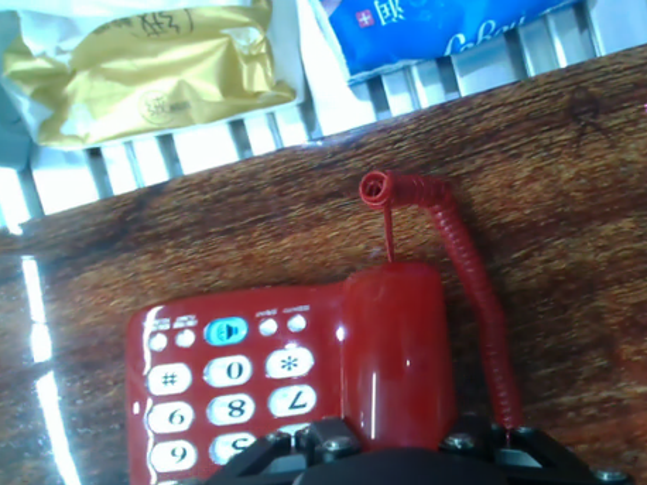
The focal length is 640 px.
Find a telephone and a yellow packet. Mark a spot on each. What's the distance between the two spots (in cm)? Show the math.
Telephone: pixel (257, 361), depth: about 31.8 cm
Yellow packet: pixel (170, 69), depth: about 31.3 cm
Offset across the image: about 14.9 cm
Depth offset = 31.8 - 31.3 = 0.5 cm
Distance = sqrt(offset across the image^2 + depth offset^2) = sqrt(14.9^2 + 0.5^2) = 14.9 cm
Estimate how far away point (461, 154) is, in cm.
34.9
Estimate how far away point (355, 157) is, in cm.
34.9
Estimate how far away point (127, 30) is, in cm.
29.4
